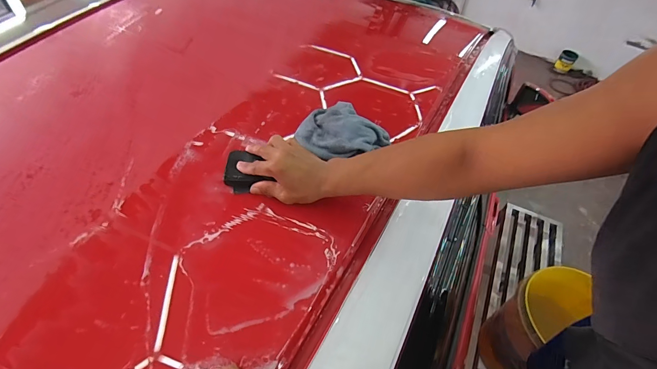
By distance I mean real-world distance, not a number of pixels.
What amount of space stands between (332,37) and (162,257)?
1.167 m

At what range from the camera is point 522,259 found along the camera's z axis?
1337 millimetres

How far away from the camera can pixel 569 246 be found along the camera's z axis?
2.197 meters

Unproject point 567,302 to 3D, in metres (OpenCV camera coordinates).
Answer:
(0.742, 0.368, 1.017)

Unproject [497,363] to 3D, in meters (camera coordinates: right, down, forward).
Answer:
(0.528, 0.561, 1.028)

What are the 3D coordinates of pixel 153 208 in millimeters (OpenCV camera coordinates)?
(-267, 37, 508)

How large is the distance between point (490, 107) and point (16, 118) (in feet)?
5.414

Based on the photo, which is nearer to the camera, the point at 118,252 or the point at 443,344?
the point at 118,252

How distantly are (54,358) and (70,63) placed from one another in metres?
0.621

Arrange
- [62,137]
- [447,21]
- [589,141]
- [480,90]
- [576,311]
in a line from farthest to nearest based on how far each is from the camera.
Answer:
[480,90] → [447,21] → [576,311] → [62,137] → [589,141]

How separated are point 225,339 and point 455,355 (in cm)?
95.0

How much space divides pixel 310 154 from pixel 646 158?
1.283ft

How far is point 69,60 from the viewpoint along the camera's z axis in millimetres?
735

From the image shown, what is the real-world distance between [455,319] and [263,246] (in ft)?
3.030

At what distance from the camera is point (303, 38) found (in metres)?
1.369

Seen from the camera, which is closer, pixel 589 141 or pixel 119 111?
pixel 589 141

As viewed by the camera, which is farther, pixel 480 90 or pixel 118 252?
pixel 480 90

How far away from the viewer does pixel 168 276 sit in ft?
1.487

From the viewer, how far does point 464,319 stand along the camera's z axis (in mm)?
1156

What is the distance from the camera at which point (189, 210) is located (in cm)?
51.2

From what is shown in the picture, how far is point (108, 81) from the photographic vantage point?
0.692 meters

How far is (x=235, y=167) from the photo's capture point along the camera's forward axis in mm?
544

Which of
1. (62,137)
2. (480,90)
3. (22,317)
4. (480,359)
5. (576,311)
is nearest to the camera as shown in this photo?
(22,317)
